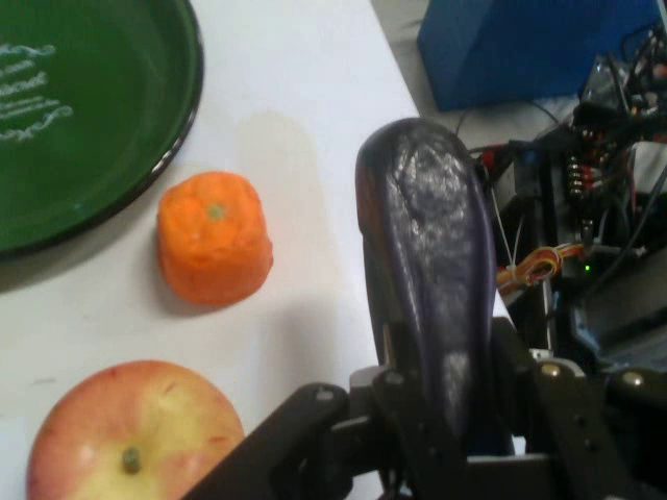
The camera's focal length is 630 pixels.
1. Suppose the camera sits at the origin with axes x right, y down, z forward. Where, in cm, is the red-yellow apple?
-7.4, 6.7, 23.3
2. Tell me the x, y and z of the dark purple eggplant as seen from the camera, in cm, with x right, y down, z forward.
2.7, 0.6, 17.4
